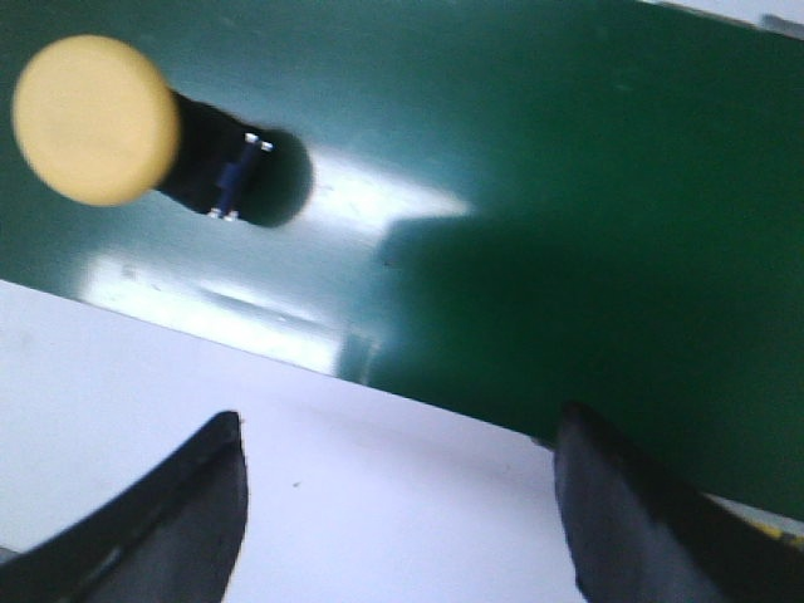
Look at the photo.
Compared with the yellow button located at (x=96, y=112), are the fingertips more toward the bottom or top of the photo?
bottom
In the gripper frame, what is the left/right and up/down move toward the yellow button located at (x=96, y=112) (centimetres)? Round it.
left: 7, then up: 6
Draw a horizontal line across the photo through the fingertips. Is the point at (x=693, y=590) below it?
yes
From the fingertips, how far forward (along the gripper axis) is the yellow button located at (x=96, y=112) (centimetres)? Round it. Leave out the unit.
5
